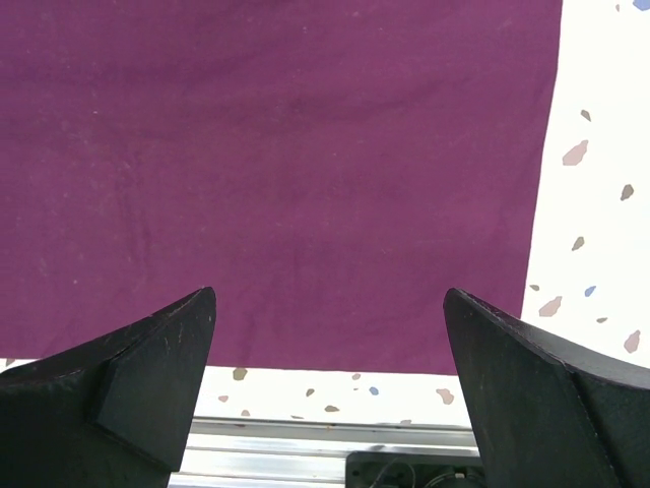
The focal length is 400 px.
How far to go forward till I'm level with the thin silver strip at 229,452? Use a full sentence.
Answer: The thin silver strip at 229,452 lies ahead of the gripper tips, along the gripper axis, by 1.0 centimetres.
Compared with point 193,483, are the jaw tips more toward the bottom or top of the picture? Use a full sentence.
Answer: The jaw tips are nearer the top of the picture than point 193,483.
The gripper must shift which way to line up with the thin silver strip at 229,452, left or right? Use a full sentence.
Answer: The lateral correction needed for the thin silver strip at 229,452 is to the left.
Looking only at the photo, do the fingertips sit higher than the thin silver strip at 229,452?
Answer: Yes.
